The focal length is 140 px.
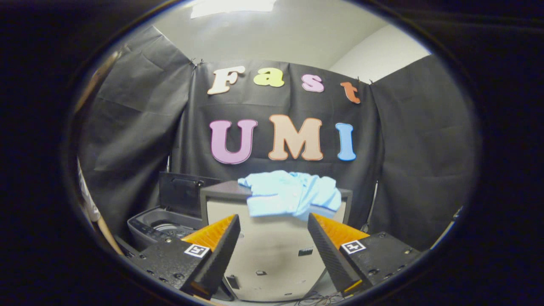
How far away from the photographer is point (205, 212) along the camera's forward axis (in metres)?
0.241

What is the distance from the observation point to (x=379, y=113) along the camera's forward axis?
2.896 ft

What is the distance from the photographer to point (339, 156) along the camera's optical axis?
2.606 ft

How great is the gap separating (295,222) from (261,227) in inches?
2.84

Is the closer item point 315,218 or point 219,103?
point 315,218

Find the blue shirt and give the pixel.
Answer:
[291,193]

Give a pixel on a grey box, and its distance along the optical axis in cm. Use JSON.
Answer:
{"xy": [272, 250], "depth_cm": 24.6}

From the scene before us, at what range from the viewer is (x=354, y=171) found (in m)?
0.794

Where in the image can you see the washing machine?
(163, 225)

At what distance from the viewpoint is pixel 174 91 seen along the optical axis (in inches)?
24.72

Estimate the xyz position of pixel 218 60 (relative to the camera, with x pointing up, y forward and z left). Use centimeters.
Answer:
(99.1, 85.3, 50.1)

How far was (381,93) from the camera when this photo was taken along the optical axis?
84.0cm

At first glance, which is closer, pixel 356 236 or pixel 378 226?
pixel 356 236

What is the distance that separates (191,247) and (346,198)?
0.321m

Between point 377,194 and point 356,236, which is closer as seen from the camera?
point 356,236

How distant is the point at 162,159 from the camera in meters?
0.620

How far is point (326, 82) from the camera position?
0.861 metres

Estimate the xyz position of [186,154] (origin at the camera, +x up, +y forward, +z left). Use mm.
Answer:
(25, 716, 527)

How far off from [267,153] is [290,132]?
0.187 m

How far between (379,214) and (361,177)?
0.403 m
